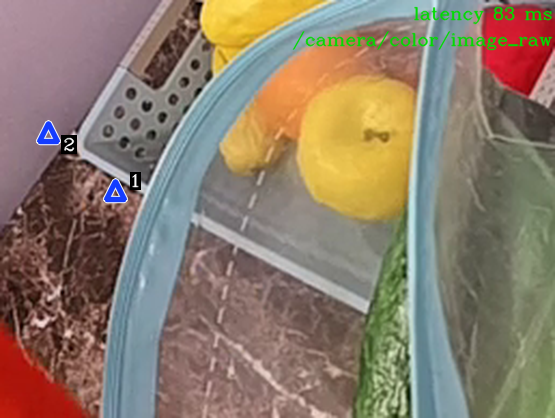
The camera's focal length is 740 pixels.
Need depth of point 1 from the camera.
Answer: Around 57.5 centimetres.
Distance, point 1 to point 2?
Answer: approx 15.2 centimetres
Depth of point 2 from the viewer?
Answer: Its depth is about 68.2 centimetres.
